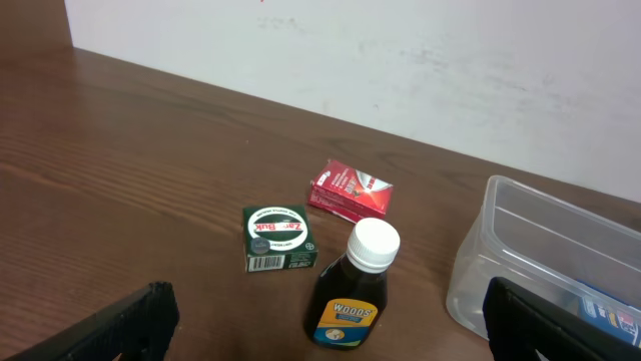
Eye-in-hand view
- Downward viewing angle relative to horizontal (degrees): 34
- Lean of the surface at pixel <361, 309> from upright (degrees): 0
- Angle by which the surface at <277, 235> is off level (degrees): 5
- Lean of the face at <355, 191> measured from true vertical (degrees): 87
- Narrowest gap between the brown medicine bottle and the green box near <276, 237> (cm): 5
